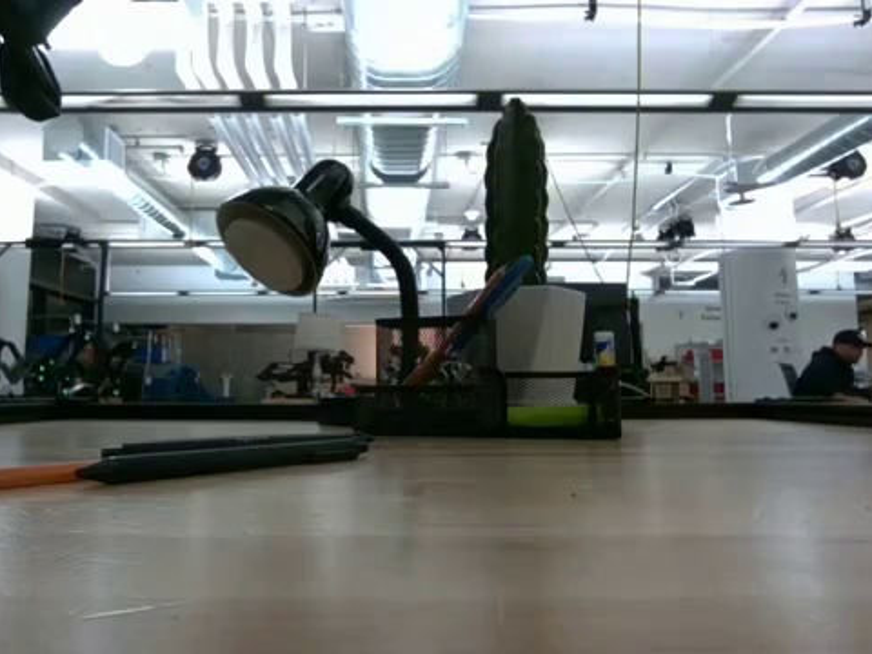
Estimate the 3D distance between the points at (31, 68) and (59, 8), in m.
0.069
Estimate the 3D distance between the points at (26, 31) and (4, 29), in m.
0.014
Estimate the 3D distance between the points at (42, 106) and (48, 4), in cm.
8.3
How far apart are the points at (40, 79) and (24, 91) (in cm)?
2.1
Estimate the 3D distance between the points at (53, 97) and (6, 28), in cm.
5.9
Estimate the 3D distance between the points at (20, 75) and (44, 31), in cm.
4.6
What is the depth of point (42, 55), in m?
0.501
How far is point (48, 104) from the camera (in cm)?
48.1
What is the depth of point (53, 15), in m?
0.433
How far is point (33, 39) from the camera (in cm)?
44.3
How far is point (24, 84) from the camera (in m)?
0.461
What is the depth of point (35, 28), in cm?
43.0
